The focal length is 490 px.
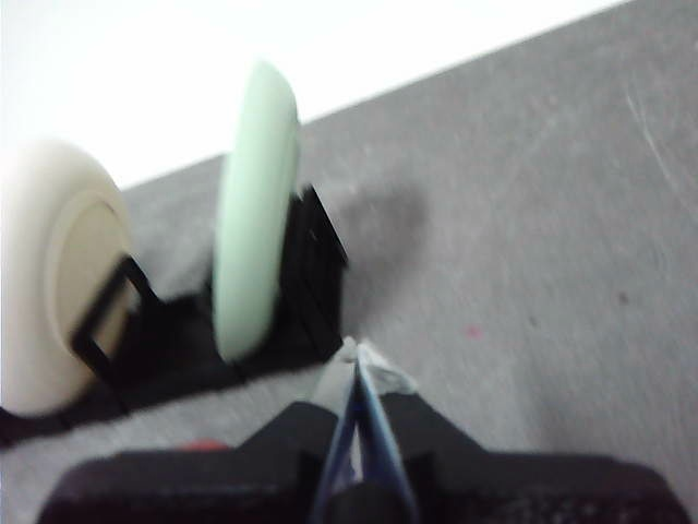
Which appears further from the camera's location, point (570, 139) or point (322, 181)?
point (322, 181)

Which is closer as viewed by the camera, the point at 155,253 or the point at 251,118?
the point at 251,118

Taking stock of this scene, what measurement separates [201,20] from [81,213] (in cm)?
46.6

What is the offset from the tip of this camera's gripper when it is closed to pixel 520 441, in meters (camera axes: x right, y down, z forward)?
(0.083, 0.067, 0.118)

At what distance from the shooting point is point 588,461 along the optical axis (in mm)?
58

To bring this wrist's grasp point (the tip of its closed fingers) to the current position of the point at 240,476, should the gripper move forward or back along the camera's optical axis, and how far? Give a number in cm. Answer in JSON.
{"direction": "back", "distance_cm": 7.9}

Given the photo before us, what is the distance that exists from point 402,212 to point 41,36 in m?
0.625

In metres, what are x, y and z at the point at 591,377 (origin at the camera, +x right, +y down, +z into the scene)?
(0.125, 0.062, 0.265)

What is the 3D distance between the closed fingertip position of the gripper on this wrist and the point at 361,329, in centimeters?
22.9

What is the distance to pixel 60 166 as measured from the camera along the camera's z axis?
1.099ft

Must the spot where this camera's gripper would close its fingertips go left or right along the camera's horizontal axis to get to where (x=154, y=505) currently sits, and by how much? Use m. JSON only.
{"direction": "left", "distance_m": 0.022}

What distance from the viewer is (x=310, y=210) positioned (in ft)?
1.184

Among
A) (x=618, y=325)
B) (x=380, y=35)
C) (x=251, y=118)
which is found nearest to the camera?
(x=251, y=118)

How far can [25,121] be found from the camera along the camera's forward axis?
794 millimetres

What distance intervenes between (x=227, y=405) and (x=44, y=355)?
0.402 ft

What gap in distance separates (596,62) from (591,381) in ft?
1.433

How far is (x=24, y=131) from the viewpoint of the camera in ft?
2.635

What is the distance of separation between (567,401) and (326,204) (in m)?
0.343

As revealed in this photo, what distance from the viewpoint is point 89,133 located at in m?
0.804

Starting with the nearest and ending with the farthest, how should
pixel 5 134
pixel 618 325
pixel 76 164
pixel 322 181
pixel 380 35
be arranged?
1. pixel 618 325
2. pixel 76 164
3. pixel 322 181
4. pixel 380 35
5. pixel 5 134

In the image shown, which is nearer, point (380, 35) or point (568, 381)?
point (568, 381)

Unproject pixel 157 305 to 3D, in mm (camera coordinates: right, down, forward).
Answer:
(-184, 41, 454)

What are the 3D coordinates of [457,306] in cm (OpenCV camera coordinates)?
(7.0, 3.2, 34.3)

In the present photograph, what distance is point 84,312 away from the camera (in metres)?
0.367

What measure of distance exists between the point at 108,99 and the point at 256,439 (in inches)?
32.69

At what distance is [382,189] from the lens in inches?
20.42

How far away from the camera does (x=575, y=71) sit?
56.0 cm
